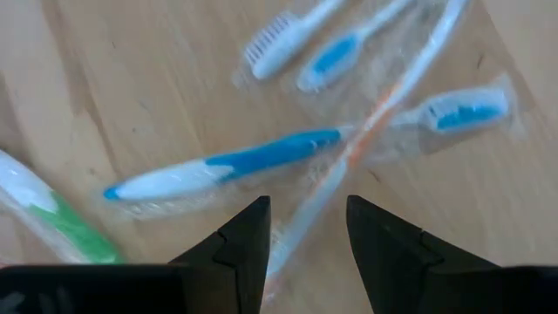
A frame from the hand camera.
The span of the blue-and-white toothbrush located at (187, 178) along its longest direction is 12 centimetres.
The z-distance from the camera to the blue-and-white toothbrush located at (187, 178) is 13 centimetres.
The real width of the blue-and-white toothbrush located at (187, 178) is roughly 1 centimetre.
